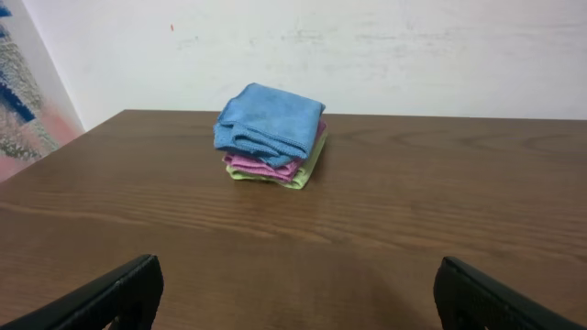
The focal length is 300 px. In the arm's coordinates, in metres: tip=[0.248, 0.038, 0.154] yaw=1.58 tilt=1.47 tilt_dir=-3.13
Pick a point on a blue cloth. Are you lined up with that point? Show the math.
Blue cloth: pixel (271, 121)
Spot straight below the gripper: below the picture
Offset right in the picture ≈ -0.035 m
Offset up in the picture ≈ 0.300 m
Picture right, in the arm's axes = (cos(yaw), sin(yaw)) = (cos(1.58), sin(1.58)) = (-0.009, 1.000)
Picture up, in the arm's axes = (-sin(yaw), cos(yaw)) = (-1.000, -0.009)
Move = offset right × picture right + offset up × picture up = -0.035 × (-0.009, 1.000) + 0.300 × (-1.000, -0.009) = (-0.300, -0.038) m
Goal = tip + move = (0.248, 0.038) + (-0.300, -0.038) = (-0.052, 0.000) m
Length of the move = √((-0.300)² + (-0.038)²) = 0.302 m
Lined up (within 0.02 m)? 0.302 ≥ 0.02, so no
